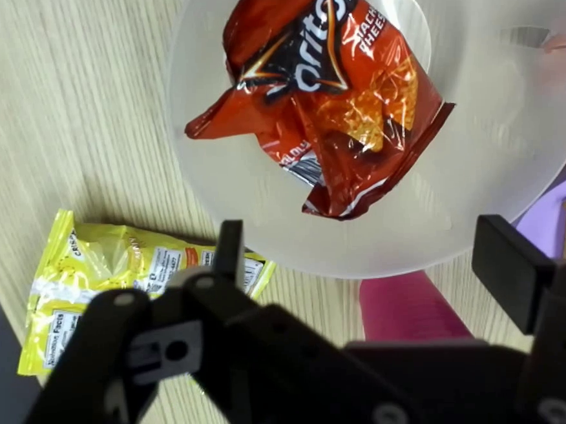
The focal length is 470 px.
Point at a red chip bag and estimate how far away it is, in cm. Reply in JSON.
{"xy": [336, 98], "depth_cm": 24.4}
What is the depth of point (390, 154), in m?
0.25
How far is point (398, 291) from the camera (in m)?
0.34
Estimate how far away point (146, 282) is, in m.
0.32
